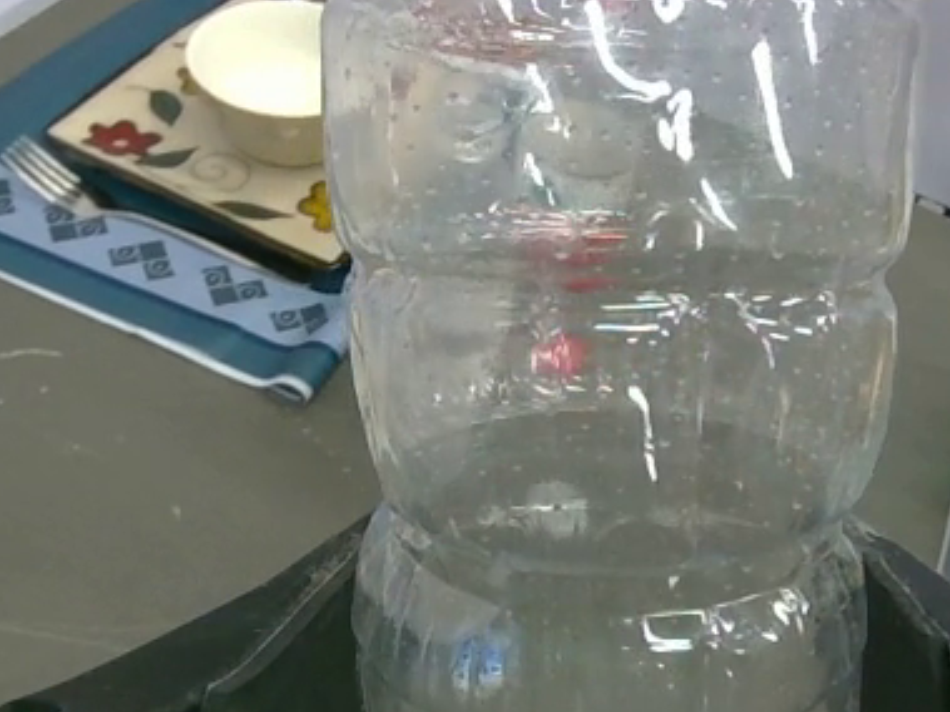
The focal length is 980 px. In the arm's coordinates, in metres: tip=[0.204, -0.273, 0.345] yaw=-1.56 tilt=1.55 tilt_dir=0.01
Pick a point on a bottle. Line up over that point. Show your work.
Bottle: pixel (622, 26)
Where the gripper would land: (610, 531)
Gap right in the image ≈ -0.012 m
Gap up in the image ≈ -0.003 m
Image right, in the arm's axes = (cos(yaw), sin(yaw)) = (cos(-1.56), sin(-1.56)) = (0.011, -1.000)
Image up, in the arm's axes = (-sin(yaw), cos(yaw)) = (1.000, 0.011)
Move = gap right × image right + gap up × image up = -0.012 × (0.011, -1.000) + (-0.003) × (1.000, 0.011) = (-0.003, 0.012) m
Target = tip + move = (0.204, -0.273) + (-0.003, 0.012) = (0.201, -0.261) m
Length of the move = √((-0.003)² + 0.012²) = 0.012 m
Lined up already (within 0.02 m)? 0.012 < 0.02, so yes
